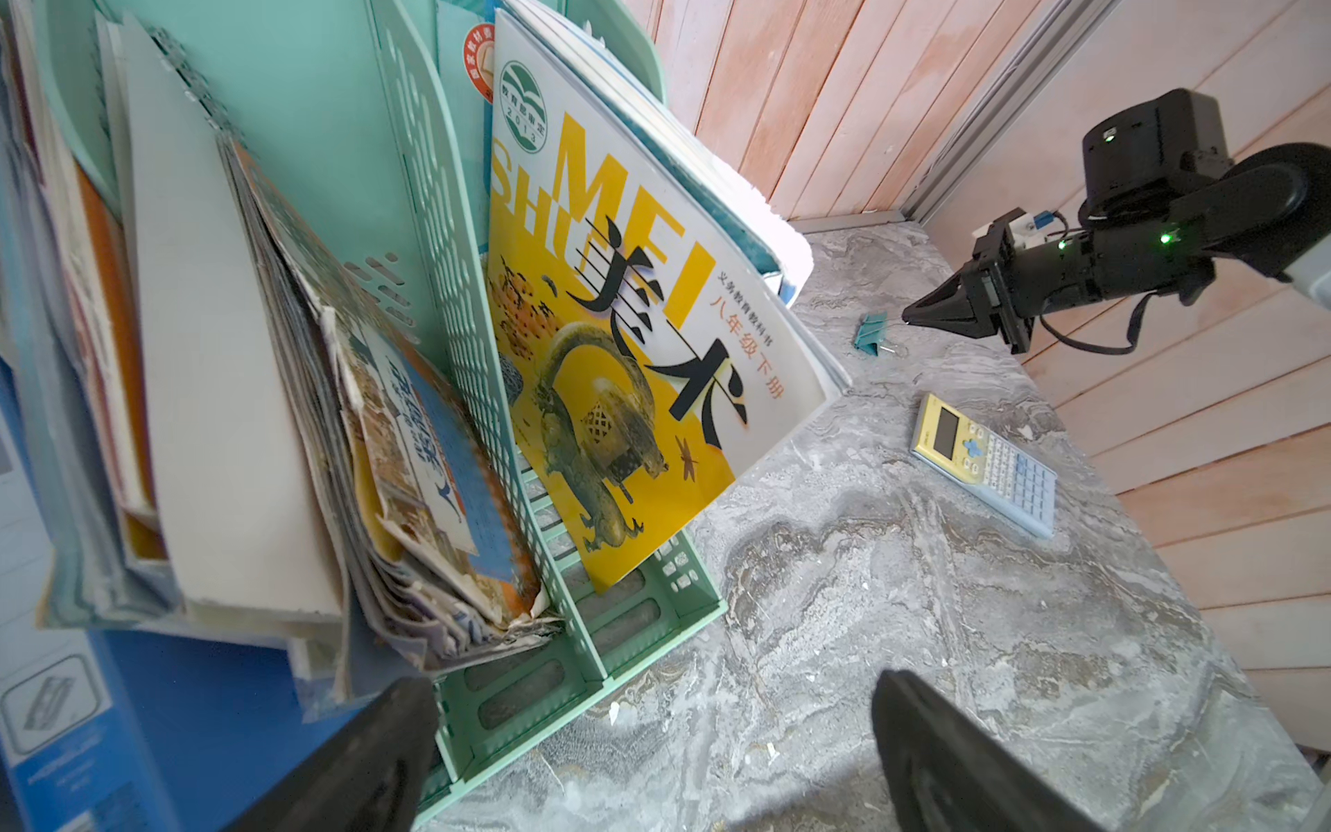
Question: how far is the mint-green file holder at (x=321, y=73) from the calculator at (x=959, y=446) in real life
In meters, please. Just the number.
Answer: 0.566

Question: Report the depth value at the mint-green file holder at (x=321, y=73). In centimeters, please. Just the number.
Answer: 18.6

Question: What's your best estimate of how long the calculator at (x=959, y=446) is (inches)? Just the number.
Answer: 6.5

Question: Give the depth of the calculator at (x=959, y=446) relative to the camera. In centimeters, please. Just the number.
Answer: 48.9

